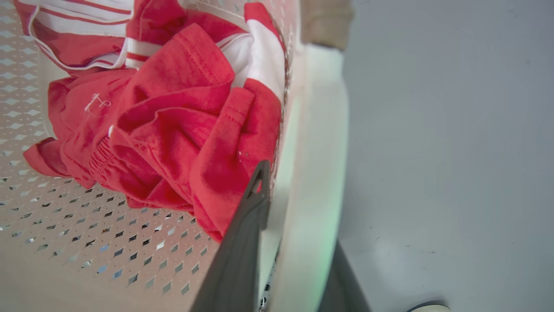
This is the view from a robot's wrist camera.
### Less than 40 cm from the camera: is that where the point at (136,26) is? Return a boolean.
True

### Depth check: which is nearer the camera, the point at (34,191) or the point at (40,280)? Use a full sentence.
Between the point at (40,280) and the point at (34,191), the nearer to the camera turns out to be the point at (40,280).

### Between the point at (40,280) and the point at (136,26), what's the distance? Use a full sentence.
Going straight from the point at (40,280) to the point at (136,26) covers 20.8 cm.

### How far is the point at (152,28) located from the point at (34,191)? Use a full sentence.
The point at (152,28) and the point at (34,191) are 19.8 cm apart.

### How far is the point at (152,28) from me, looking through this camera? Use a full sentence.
The camera depth at the point at (152,28) is 16.0 cm.

